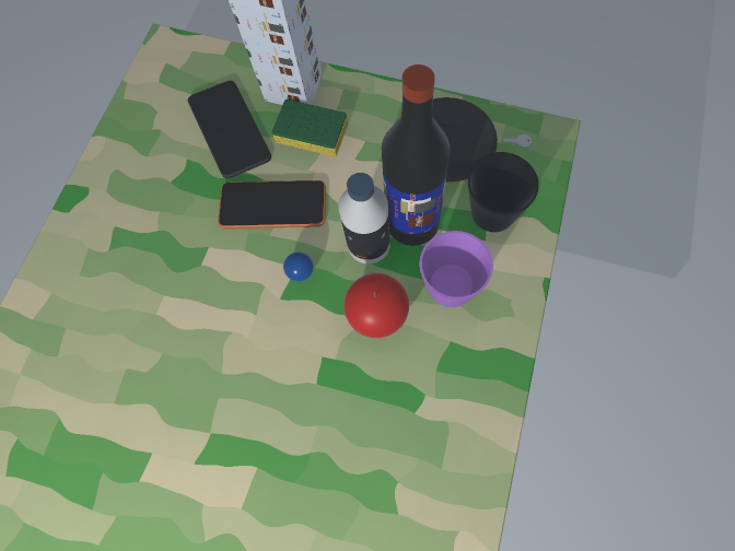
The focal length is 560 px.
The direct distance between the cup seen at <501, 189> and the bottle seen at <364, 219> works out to 241 mm.
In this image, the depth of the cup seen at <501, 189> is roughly 780 mm.
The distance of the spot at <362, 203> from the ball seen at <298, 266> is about 146 mm.
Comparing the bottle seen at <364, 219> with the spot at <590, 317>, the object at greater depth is the spot at <590, 317>.
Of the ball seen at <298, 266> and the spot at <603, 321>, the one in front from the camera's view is the ball seen at <298, 266>.
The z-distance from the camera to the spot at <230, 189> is 810 mm.
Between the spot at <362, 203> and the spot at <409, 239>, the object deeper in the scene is the spot at <409, 239>.
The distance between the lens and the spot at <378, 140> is 835 mm.
